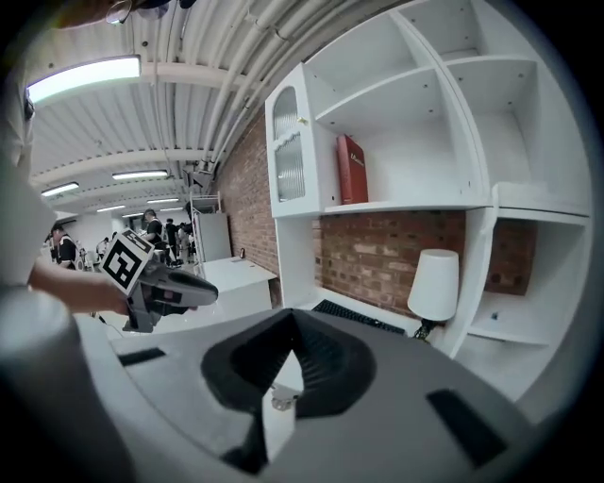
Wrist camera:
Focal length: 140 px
how far pixel (202, 161) from pixel (212, 146)
1. 27 centimetres
2. 74 centimetres
3. 17 centimetres
4. 45 centimetres
Answer: 4. 45 centimetres
Find the depth of pixel (202, 161).
1. 1283 centimetres
2. 389 centimetres
3. 707 centimetres
4. 214 centimetres
Answer: 4. 214 centimetres
Which one is farther, camera-wise: pixel (192, 123) or pixel (212, 146)?
1. pixel (192, 123)
2. pixel (212, 146)
Answer: 2. pixel (212, 146)
Check whether pixel (230, 218) lies at a greater depth than pixel (249, 127).
1. Yes
2. No
Answer: 1. Yes
Measure how far pixel (192, 123) and pixel (230, 218) are from each other.
1. 601 centimetres
2. 166 centimetres
3. 316 centimetres
Answer: 2. 166 centimetres
Estimate the distance from the camera to pixel (301, 194).
1. 166 centimetres
2. 49 centimetres
3. 74 centimetres
4. 111 centimetres
Answer: 2. 49 centimetres
Distance of pixel (172, 308) from the lens?
1. 18 centimetres
2. 29 centimetres
Answer: 1. 18 centimetres
How long would a straight line from pixel (172, 308) to pixel (301, 194) be?
1. 21 centimetres
2. 70 centimetres
3. 31 centimetres
4. 47 centimetres
Answer: 4. 47 centimetres
